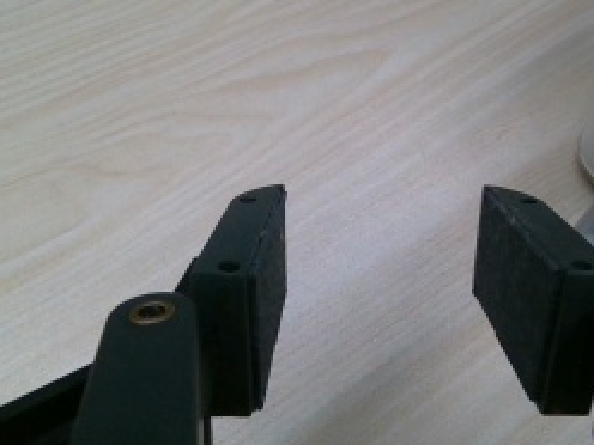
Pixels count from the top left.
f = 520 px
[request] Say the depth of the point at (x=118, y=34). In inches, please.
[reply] The range from the camera to the point at (x=118, y=34) is 8.7 in.
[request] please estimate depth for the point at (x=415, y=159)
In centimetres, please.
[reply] In this image, the depth of the point at (x=415, y=159) is roughly 17.6 cm.
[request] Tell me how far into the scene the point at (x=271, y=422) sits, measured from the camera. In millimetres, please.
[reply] The point at (x=271, y=422) is at a depth of 133 mm.
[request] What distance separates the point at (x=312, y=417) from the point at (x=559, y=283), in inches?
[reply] As the crow flies, the point at (x=312, y=417) to the point at (x=559, y=283) is 3.2 in.
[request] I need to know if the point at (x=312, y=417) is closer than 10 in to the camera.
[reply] yes
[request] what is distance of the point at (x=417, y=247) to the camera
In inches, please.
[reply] The point at (x=417, y=247) has a depth from the camera of 6.2 in.
